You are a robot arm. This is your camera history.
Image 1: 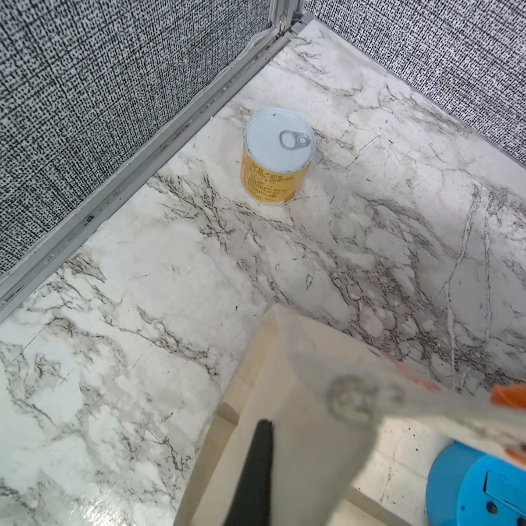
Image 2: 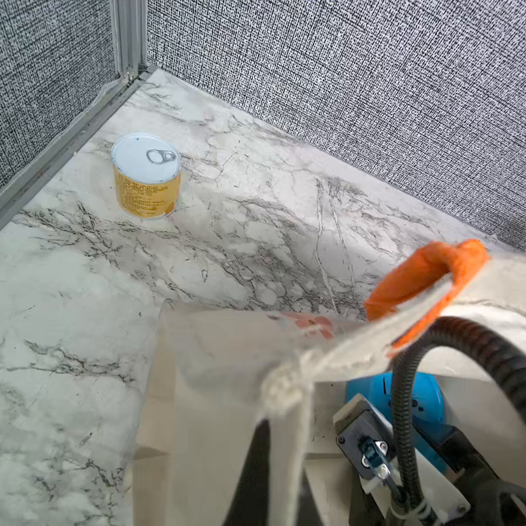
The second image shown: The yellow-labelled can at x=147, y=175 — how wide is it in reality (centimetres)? 7cm
